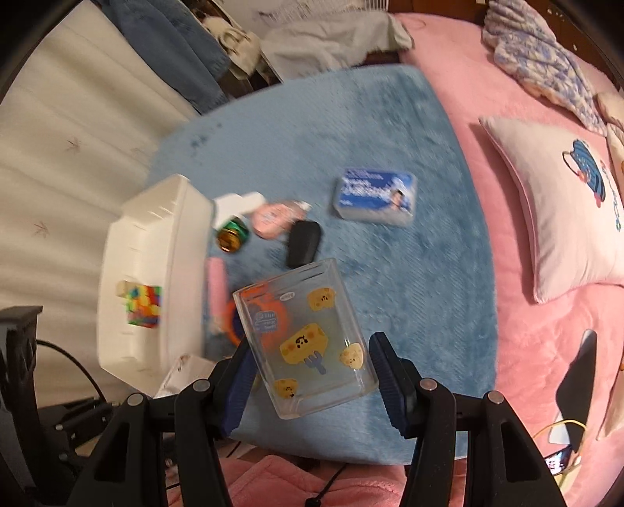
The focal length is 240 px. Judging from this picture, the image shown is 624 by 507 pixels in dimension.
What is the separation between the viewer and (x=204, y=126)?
1.441 feet

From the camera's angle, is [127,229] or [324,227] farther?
[127,229]

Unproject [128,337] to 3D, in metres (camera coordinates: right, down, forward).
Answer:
(-0.380, 0.126, 0.373)

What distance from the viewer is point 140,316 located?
31.6 centimetres

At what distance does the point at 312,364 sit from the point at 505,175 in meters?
0.517

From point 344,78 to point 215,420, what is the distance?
20.30 inches

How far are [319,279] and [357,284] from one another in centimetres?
17.6

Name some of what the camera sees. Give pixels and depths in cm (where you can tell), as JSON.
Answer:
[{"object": "clear square cup", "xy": [308, 335]}, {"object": "black case", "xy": [304, 242], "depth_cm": 27.6}, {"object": "pink bedspread", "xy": [519, 351]}, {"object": "blue-and-white box", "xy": [376, 197], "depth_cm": 24.9}, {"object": "white pillow", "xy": [566, 207]}]

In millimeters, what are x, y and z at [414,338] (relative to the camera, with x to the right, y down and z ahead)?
(107, 68, 239)

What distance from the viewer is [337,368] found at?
0.296ft

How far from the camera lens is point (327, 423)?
0.247 meters

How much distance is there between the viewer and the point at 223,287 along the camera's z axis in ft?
1.008

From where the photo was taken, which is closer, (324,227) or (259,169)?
(324,227)

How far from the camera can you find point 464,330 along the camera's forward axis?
22.3cm

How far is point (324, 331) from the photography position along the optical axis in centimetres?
9.4

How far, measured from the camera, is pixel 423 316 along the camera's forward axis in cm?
24.2

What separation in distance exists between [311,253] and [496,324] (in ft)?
0.762
